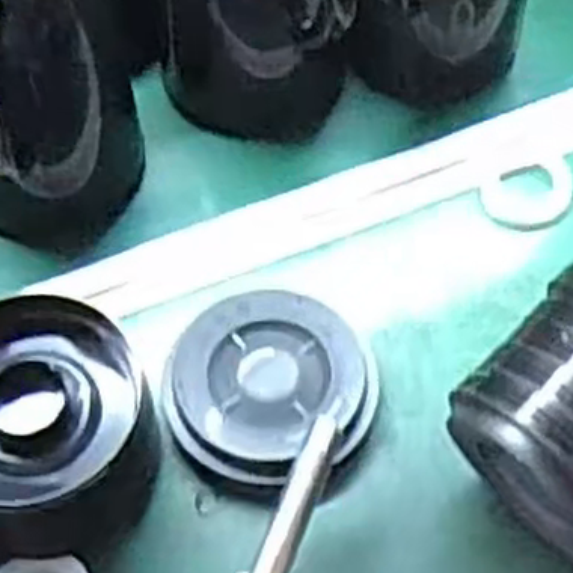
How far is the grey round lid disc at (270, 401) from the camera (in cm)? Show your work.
Edge pixels: (161, 389), (379, 389)
Real size: about 12.6 cm
Size in the image = 379 - 161 = 218 px
Focal length: about 1100 px
Depth = focal length * real size / size in the image = 1100 * 12.6 / 218 = 63.6 cm
